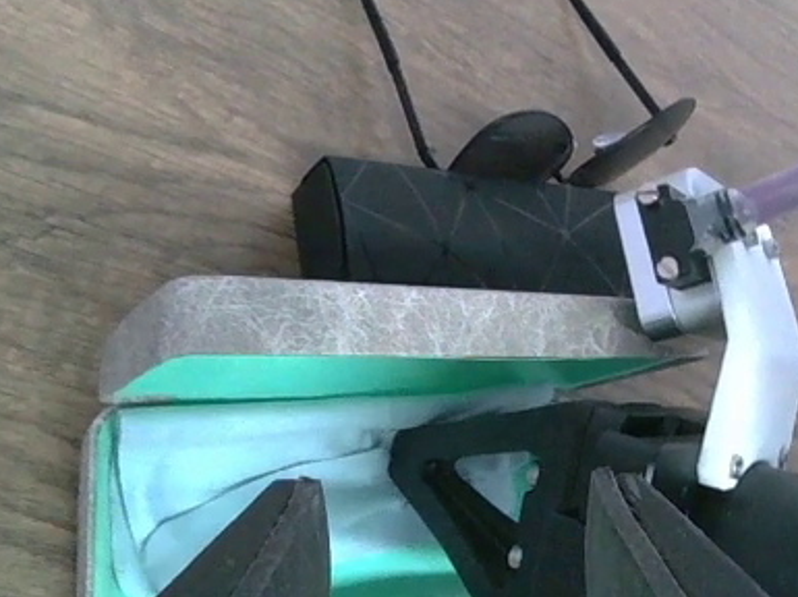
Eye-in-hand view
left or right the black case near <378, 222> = left
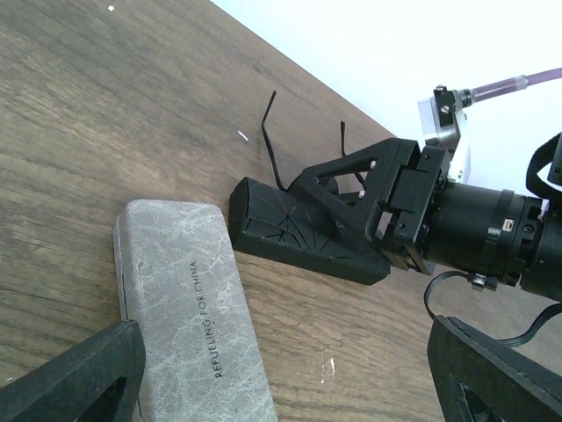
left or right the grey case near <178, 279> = left
